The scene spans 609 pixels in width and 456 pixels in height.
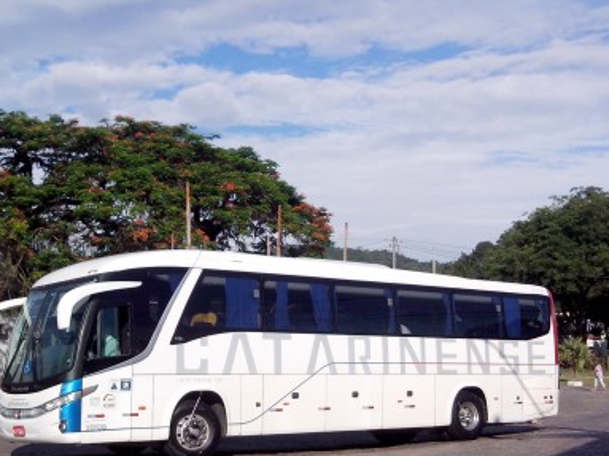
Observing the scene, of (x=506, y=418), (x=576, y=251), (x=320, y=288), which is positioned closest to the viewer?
(x=320, y=288)

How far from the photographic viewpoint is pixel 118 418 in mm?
15204

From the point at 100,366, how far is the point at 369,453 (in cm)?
572

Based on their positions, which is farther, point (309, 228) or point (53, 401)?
point (309, 228)

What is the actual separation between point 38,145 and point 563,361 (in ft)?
120

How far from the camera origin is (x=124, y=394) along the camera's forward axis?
603 inches

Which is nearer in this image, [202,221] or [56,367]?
[56,367]

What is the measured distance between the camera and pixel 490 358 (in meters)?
21.4

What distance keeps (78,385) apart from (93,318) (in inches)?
40.5

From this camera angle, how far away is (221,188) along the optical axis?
41.3 m

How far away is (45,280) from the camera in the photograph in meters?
17.0

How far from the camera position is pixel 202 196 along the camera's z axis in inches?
1603

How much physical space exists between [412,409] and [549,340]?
4657 mm

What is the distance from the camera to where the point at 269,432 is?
17.3 meters

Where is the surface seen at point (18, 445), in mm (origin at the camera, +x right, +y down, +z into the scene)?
(-5379, 4100, 18962)

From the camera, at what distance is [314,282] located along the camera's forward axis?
59.9 ft

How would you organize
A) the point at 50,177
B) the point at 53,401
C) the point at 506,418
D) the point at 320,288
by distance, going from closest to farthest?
the point at 53,401 < the point at 320,288 < the point at 506,418 < the point at 50,177

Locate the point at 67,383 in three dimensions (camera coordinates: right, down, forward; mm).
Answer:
(-3480, 2291, 14900)

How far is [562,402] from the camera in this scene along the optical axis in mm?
36038

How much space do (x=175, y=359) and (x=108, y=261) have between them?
6.11 feet

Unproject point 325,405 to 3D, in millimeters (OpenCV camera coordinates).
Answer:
(361, 3126, 18091)

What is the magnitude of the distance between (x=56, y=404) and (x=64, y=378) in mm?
387
